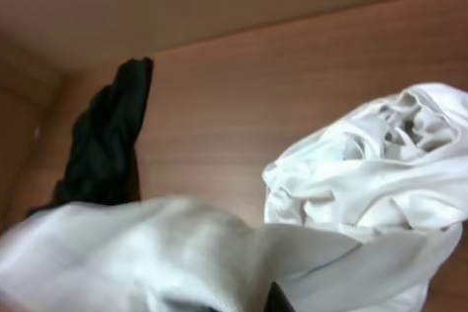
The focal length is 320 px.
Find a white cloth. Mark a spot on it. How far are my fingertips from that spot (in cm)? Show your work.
Where the fingertips would meet: pixel (256, 295), depth: about 9.5 cm
White cloth: pixel (404, 171), depth: about 26.4 cm
Forward = object depth - fingertip depth = 26.4 - 9.5 = 16.9 cm
Right of the fingertips: about 12.2 cm
Down from the fingertips: about -4.0 cm
Total distance = sqrt(forward^2 + right^2 + down^2) = sqrt(16.9^2 + 12.2^2 + (-4.0)^2) = 21.2 cm
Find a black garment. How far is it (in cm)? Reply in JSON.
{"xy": [100, 169], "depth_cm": 57.3}
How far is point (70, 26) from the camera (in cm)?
62.4
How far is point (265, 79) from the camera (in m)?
0.467
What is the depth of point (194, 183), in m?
0.475
